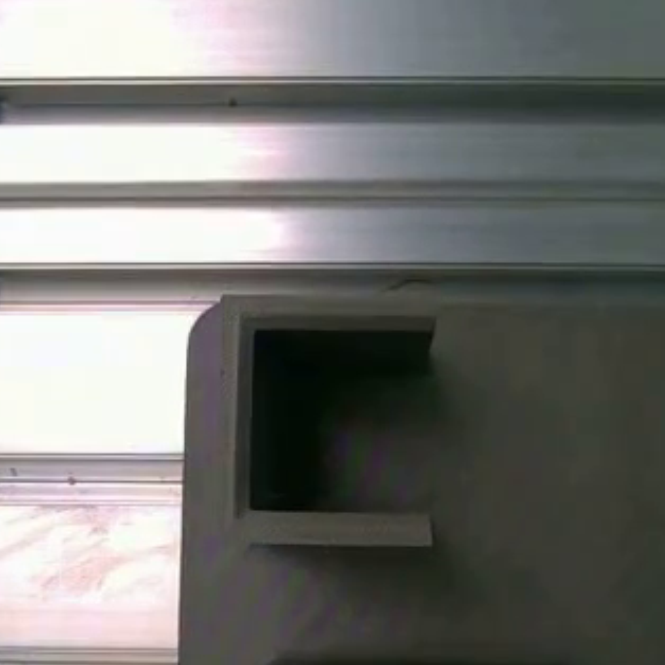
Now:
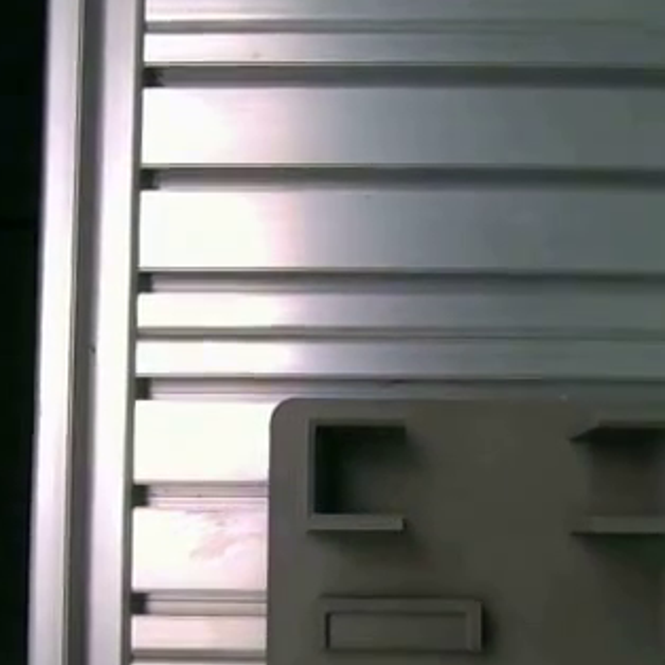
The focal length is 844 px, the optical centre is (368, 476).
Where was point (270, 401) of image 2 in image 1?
[186, 312]
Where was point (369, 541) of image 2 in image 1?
[361, 559]
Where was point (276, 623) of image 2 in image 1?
out of view
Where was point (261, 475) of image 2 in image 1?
[173, 444]
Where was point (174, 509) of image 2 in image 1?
[19, 502]
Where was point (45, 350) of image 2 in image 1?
out of view
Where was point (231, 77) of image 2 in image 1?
out of view
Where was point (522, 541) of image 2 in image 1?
[638, 559]
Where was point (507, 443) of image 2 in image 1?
[610, 383]
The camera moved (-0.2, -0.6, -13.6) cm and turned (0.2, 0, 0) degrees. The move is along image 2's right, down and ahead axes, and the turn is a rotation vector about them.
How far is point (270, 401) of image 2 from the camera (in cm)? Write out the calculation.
In image 1: (186, 312)
Lens distortion: small
With the camera's turn undone = (186, 312) rotated by (-0.2, 0, 0) degrees = (186, 315)
Shift in y = 315 − 401 = -86 px
Pixels from centre = 315 − 476 = -161 px
Depth = (focal length × move down − pixels from centre × move ahead) / shift = (844 × (-0.6) − (-161) × (-13.6)) / (-86) = (-506.4 − 2189.6) / (-86) = -2696 / (-86) = 31.3 cm
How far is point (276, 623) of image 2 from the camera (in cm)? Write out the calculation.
In image 1: out of view, so can't triangulate
Estimated depth ≈ 30.2 cm
